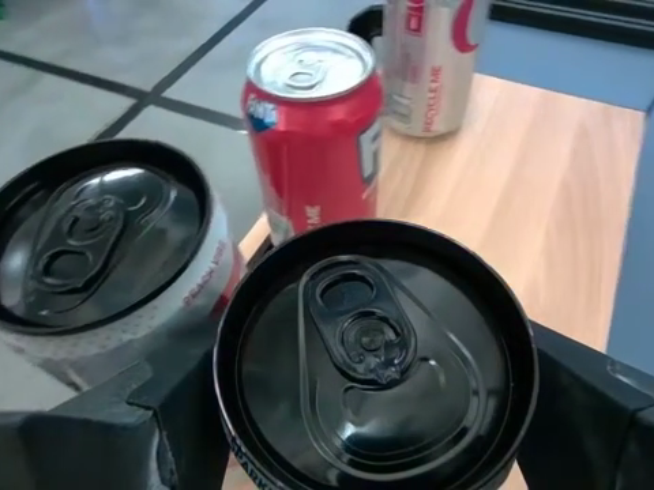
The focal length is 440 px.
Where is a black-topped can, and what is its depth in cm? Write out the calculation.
Position in the image: (375, 360)
Edge pixels: (215, 355), (536, 355)
Apparent size = 536 - 215 = 321 px
Physical size ~ 5.7 cm
Distance = focal length * physical size / apparent size = 440 * 5.7 / 321 = 7.8 cm
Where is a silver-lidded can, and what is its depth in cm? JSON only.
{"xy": [432, 29], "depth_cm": 27.2}
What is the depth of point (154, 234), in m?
0.10
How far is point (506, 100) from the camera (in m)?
0.38
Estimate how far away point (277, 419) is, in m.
0.08
